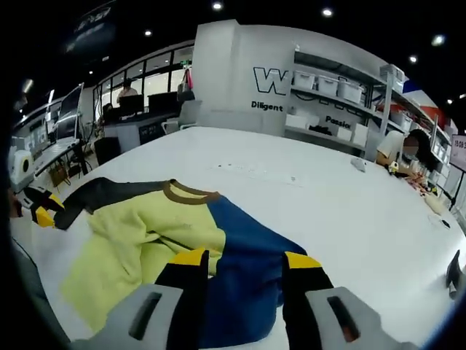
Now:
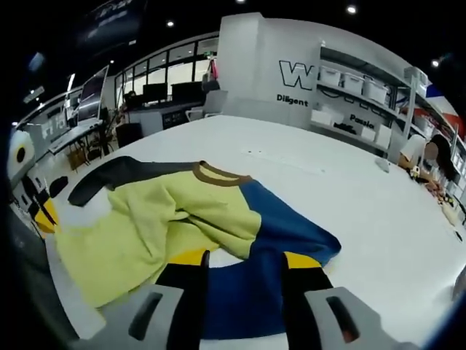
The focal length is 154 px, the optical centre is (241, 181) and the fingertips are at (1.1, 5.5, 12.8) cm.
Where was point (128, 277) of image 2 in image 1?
[112, 296]
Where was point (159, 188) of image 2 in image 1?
[131, 211]
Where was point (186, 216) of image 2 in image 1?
[158, 237]
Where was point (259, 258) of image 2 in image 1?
[225, 275]
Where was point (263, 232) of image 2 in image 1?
[228, 250]
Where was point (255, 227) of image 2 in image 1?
[221, 244]
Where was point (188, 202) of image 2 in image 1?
[157, 224]
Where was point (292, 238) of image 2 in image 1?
[257, 253]
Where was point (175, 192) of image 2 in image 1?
[144, 215]
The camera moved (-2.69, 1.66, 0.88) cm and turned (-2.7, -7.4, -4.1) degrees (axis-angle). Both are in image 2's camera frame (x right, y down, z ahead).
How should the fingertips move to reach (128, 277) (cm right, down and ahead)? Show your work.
Match in image 1: (112, 296)
Lens distortion: too large to triangulate
Estimated depth ≈ 11.9 cm
Right of the camera ≈ -13.5 cm
Down from the camera ≈ 11.4 cm
From the fingertips = (right, down, depth) - fingertips = (-13.5, 11.4, 11.9) - (1.1, 5.5, 12.8) = (-14.6, 5.9, -0.9) cm
Is that point where the fingertips would close? no
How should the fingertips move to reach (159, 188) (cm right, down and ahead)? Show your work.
Match in image 1: (131, 211)
Lens distortion: too large to triangulate
Estimated depth ≈ 20.1 cm
Right of the camera ≈ -12.0 cm
Down from the camera ≈ 0.9 cm
From the fingertips = (right, down, depth) - fingertips = (-12.0, 0.9, 20.1) - (1.1, 5.5, 12.8) = (-13.1, -4.6, 7.3) cm
Is that point where the fingertips would close? no
